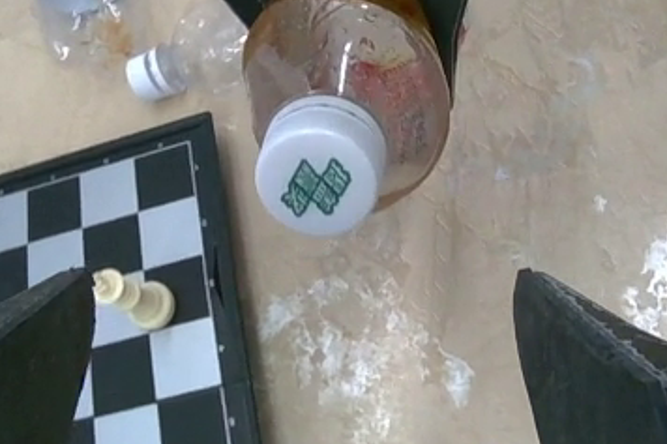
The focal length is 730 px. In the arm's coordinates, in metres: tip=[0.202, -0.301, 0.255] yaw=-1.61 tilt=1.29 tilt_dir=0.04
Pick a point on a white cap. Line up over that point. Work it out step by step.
White cap: pixel (323, 156)
Going straight down, the gripper lands at: (449, 417)
Error right in the picture ~ 0.004 m
Error up in the picture ~ 0.032 m
Picture right, in the arm's axes = (cos(yaw), sin(yaw)) = (cos(-1.61), sin(-1.61)) = (-0.039, -0.999)
Picture up, in the arm's axes = (-sin(yaw), cos(yaw)) = (0.999, -0.039)
Move = error right * picture right + error up * picture up = 0.004 * (-0.039, -0.999) + 0.032 * (0.999, -0.039) = (0.032, -0.005) m
Target = tip + move = (0.202, -0.301) + (0.032, -0.005) = (0.234, -0.306) m
Length of the move = sqrt(0.032**2 + (-0.005)**2) = 0.032 m
Lined up before moving (within 0.02 m)? 0.032 >= 0.02, so no
